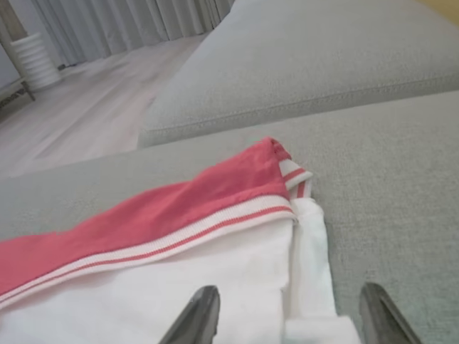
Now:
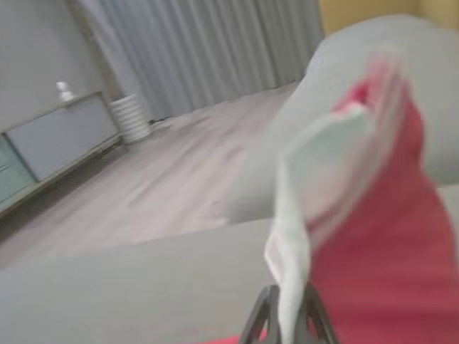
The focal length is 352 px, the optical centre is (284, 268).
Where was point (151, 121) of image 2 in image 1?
[60, 66]
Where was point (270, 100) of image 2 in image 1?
[194, 44]
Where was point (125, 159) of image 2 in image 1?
[31, 108]
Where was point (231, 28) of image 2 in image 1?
out of view
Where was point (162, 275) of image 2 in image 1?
[56, 190]
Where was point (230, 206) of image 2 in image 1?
[142, 136]
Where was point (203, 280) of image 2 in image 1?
[97, 189]
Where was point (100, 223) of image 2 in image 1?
[5, 177]
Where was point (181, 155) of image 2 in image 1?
[96, 103]
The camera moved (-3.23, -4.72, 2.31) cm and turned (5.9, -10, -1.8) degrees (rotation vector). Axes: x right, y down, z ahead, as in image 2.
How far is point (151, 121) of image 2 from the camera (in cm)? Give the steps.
Same point in image 1: (60, 66)
Lens distortion: too large to triangulate
Depth ≈ 382.7 cm
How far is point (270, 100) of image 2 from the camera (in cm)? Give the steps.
Same point in image 1: (194, 44)
Lens distortion: small
With the camera's turn undone = (194, 44) rotated by (-5.9, 10, 1.8) degrees = (266, 95)
Disparity in y = 95 − 100 = -5 px, too small to triangulate
Depth ≈ 291.1 cm
